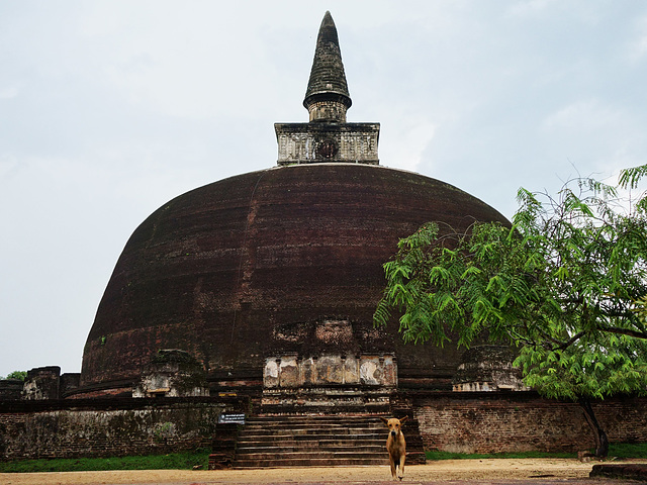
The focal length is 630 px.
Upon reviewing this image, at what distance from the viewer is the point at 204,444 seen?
11422 millimetres

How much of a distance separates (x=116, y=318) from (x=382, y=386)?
8222 millimetres

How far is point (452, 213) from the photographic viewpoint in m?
18.4

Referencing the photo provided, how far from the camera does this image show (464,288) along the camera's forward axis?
25.3ft

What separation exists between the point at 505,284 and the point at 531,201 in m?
1.36

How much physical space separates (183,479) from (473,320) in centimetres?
447

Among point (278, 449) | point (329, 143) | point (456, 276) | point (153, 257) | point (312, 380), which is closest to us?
point (456, 276)

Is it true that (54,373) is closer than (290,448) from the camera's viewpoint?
No

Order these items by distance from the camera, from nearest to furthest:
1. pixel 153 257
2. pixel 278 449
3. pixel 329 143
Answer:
pixel 278 449
pixel 153 257
pixel 329 143

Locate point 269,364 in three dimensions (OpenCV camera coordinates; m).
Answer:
(-1.15, 2.60, 13.44)

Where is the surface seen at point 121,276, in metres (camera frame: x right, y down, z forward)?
(-5.93, 1.00, 18.50)

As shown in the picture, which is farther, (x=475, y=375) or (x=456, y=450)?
(x=475, y=375)

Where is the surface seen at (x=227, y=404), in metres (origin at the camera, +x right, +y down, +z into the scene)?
(-1.77, 3.01, 11.70)

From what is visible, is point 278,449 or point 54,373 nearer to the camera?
point 278,449

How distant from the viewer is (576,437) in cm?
1173

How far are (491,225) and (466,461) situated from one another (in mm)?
4229

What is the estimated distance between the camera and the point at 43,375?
19.5 m

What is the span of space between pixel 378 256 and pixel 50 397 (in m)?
11.0

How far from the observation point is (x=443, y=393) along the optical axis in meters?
11.7

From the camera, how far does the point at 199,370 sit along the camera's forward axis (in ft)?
46.8

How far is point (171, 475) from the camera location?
9023 mm

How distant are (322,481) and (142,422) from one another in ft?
18.3

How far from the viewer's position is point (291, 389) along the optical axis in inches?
515
